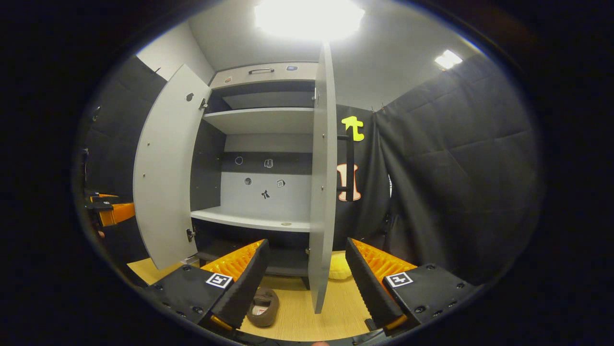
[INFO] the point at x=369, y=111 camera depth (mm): 1322
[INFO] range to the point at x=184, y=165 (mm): 416
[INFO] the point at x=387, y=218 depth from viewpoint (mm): 1055
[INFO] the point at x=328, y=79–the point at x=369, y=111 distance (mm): 1347
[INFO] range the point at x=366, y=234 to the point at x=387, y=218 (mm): 222
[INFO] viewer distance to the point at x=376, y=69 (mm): 1430
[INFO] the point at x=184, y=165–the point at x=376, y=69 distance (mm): 2327
